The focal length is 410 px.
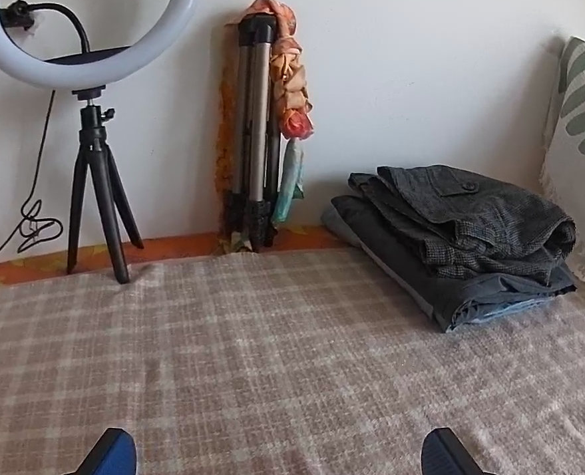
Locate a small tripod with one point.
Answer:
(85, 32)

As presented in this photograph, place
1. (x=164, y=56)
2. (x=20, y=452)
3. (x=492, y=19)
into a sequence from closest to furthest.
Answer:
(x=20, y=452), (x=164, y=56), (x=492, y=19)

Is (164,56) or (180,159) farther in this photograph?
(180,159)

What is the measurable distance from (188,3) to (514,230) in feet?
1.43

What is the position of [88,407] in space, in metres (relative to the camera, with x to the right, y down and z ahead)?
(-0.159, 0.125, 0.268)

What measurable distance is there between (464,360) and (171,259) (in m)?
0.36

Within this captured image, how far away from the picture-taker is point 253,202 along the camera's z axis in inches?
19.16

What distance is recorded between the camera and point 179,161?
1.710 feet

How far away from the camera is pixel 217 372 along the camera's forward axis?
1.046ft

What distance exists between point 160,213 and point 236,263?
0.14m

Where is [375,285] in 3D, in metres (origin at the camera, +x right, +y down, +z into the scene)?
(0.096, 0.054, 0.468)

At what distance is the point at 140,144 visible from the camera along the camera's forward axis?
495 mm

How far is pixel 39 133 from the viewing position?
0.44 metres

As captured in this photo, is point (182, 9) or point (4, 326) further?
point (182, 9)

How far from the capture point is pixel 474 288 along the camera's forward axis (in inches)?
14.24

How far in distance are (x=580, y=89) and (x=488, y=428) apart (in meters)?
0.61

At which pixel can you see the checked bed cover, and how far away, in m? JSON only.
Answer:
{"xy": [253, 358], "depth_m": 0.340}

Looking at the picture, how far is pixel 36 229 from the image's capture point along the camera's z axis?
457 mm

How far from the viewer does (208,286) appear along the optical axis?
43.7 centimetres
